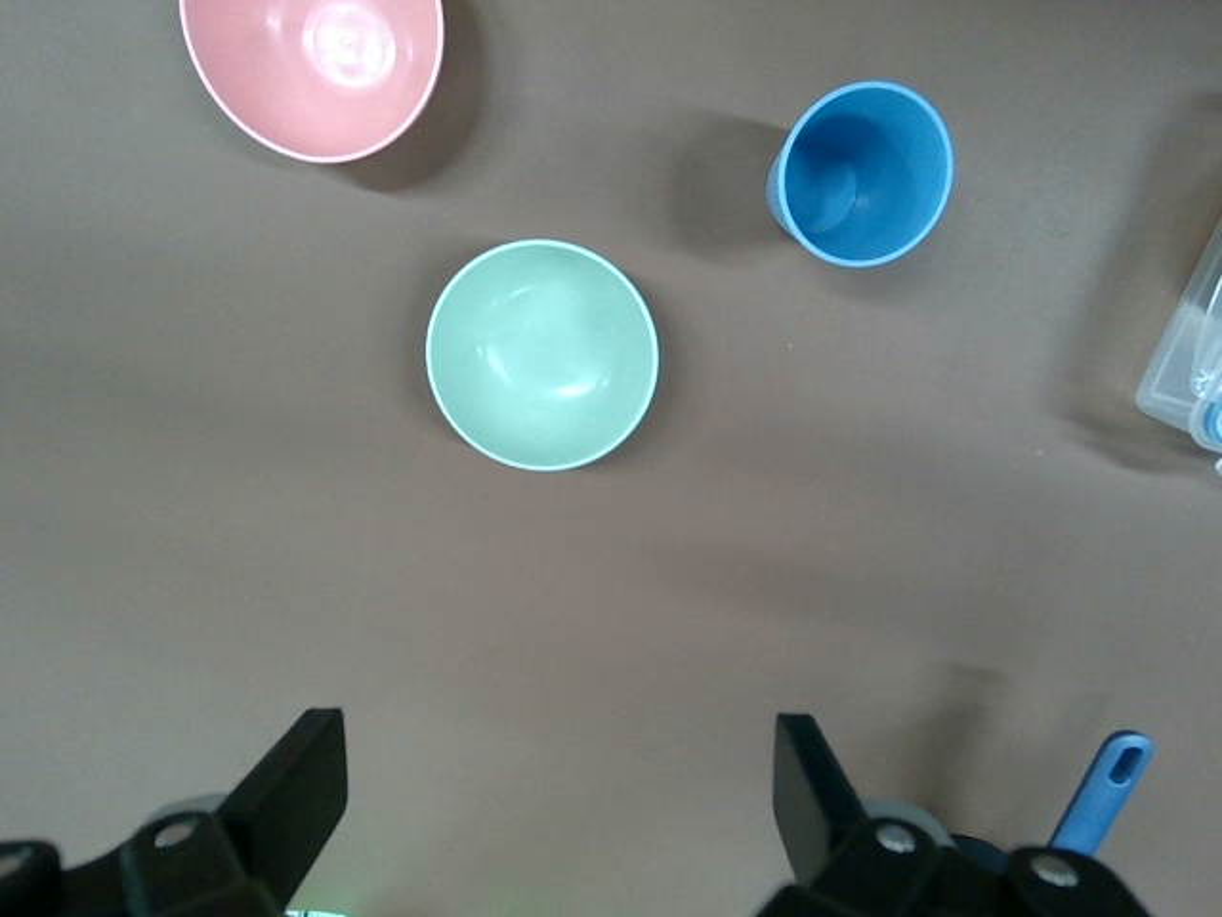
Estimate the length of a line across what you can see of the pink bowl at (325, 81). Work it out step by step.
Physical size ≈ 12.1 cm
Edges: (203, 81), (434, 81)
Size in pixels = 434 − 203 = 231 px
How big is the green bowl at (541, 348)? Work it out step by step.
Physical size ≈ 13.5 cm
Edges: (426, 356), (657, 356)
Size in pixels = 657 − 426 = 231 px
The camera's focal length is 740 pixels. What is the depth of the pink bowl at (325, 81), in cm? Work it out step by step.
Depth = focal length × physical size ÷ size in pixels = 740 × 12.1 ÷ 231 = 38.8 cm
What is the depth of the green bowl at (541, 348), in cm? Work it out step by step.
Depth = focal length × physical size ÷ size in pixels = 740 × 13.5 ÷ 231 = 43.2 cm
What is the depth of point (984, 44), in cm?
42.4
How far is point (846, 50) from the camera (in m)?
0.43
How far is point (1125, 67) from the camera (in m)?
0.43
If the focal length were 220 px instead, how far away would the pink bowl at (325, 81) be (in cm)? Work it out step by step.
Depth = focal length × physical size ÷ size in pixels = 220 × 12.1 ÷ 231 = 11.5 cm
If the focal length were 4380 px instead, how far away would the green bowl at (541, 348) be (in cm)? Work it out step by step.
Depth = focal length × physical size ÷ size in pixels = 4380 × 13.5 ÷ 231 = 256.0 cm
